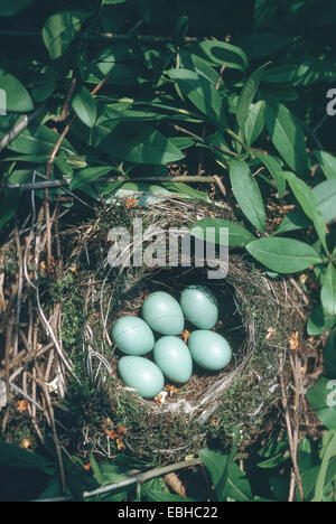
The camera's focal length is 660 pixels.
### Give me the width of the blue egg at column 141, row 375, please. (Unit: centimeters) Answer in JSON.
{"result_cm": 1.8}

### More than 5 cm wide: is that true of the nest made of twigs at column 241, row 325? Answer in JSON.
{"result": true}

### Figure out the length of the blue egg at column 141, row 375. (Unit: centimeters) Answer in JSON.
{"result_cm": 2.9}

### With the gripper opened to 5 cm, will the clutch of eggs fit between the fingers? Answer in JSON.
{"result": false}

